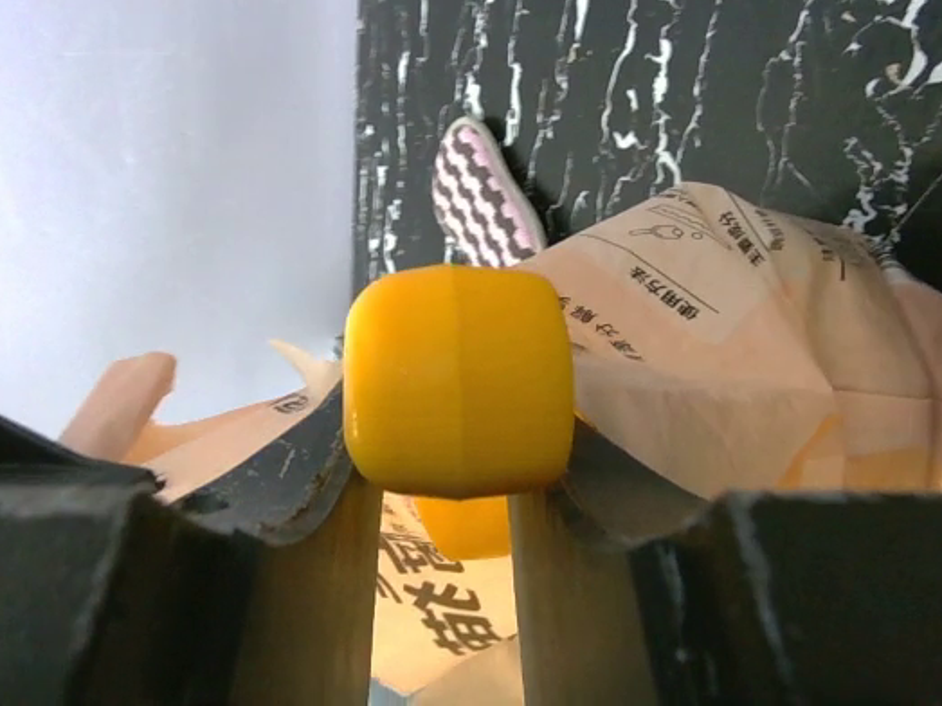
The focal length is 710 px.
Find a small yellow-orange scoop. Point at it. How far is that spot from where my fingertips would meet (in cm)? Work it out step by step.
Where the fingertips would meet: at (448, 373), depth: about 14.9 cm
Small yellow-orange scoop: at (454, 379), depth: about 8.0 cm
Forward = object depth - fingertip depth = 8.0 - 14.9 = -6.9 cm
Right of the fingertips: about 0.1 cm
Down from the fingertips: about -0.8 cm
Distance = sqrt(forward^2 + right^2 + down^2) = sqrt((-6.9)^2 + 0.1^2 + (-0.8)^2) = 6.9 cm
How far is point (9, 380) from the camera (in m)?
0.709
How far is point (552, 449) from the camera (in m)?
0.082
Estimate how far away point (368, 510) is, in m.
0.106
